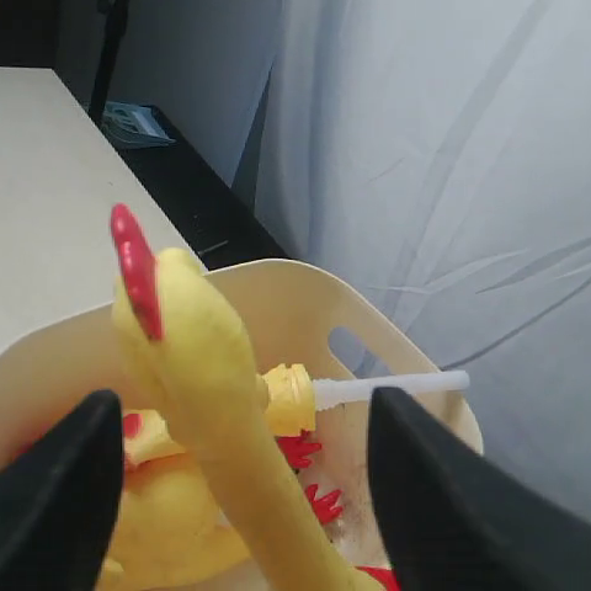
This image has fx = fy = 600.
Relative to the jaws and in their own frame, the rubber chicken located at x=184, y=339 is 1 cm to the left, 0 cm up and 3 cm forward.
